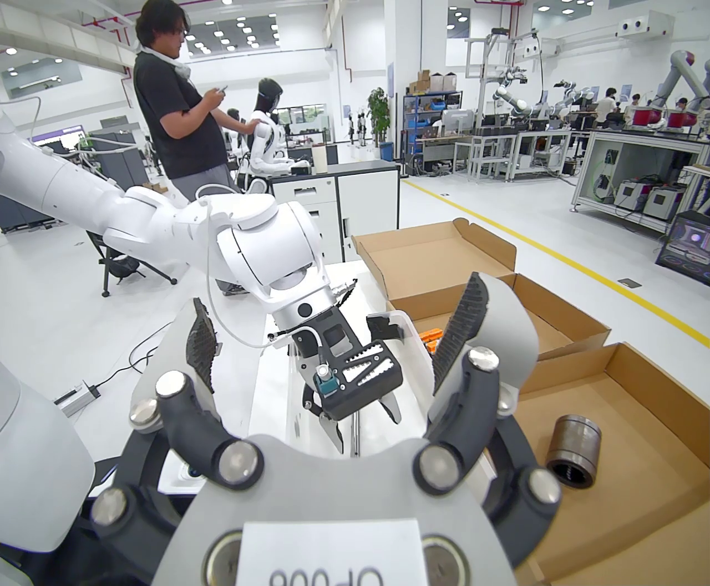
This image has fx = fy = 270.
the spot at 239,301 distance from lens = 2.1 m
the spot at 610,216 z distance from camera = 2.8 m
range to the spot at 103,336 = 1.8 m
